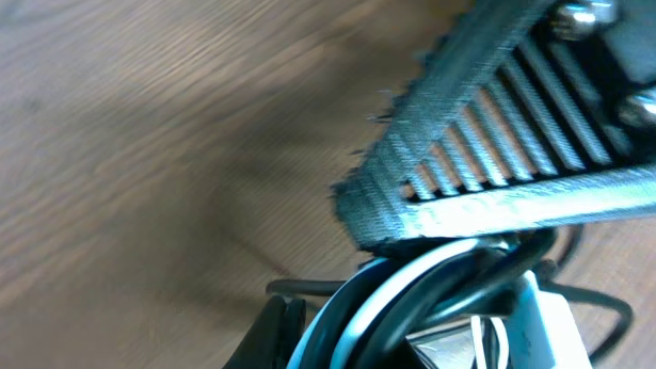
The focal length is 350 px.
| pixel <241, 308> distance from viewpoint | 25.1cm |
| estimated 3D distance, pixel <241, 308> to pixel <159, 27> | 27.3cm |
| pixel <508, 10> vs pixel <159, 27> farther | Pixel <159, 27> |
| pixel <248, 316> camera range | 24.9cm |
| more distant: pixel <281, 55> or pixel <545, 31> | Pixel <281, 55> |
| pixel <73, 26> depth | 33.1cm |
